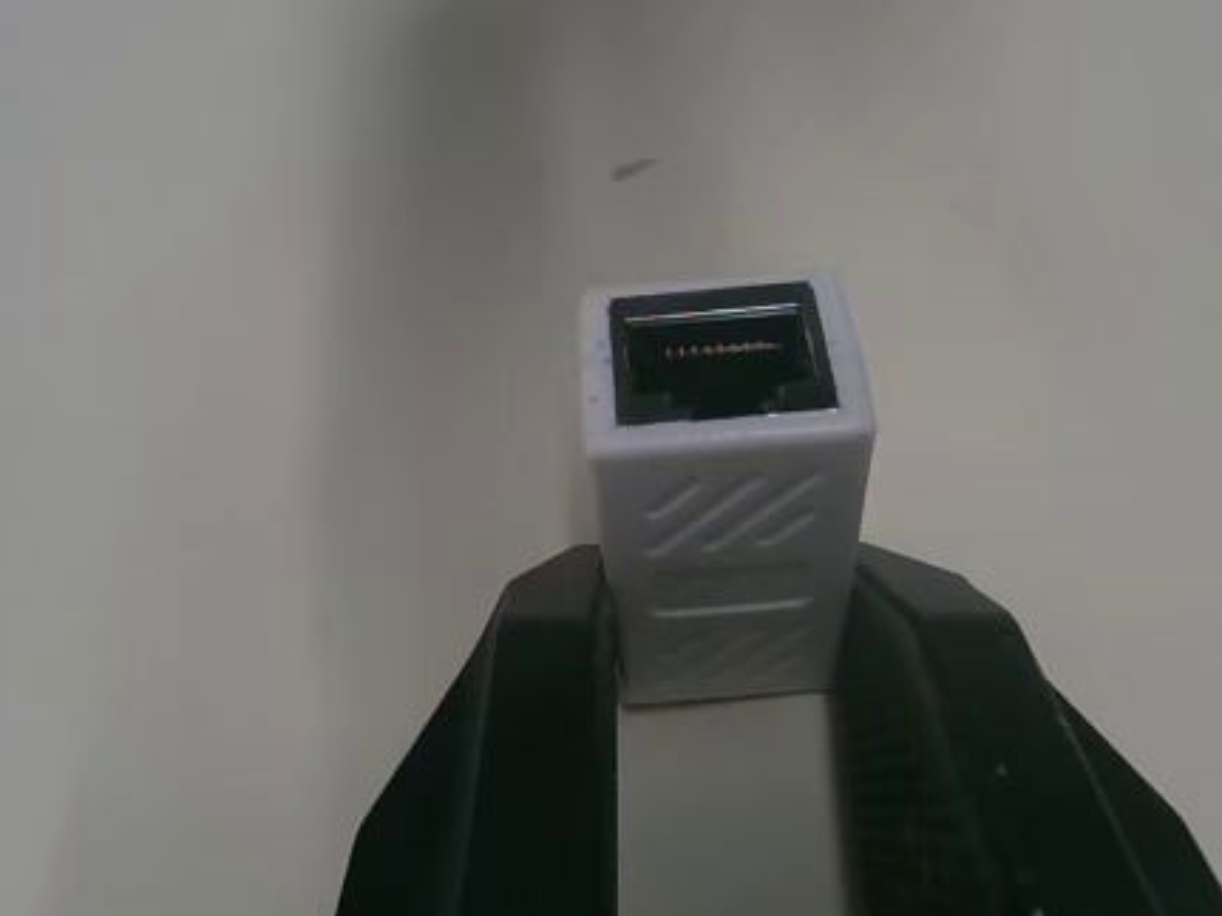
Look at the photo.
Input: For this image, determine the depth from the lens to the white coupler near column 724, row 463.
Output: About 80mm.
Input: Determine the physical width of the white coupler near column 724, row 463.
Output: About 19mm.
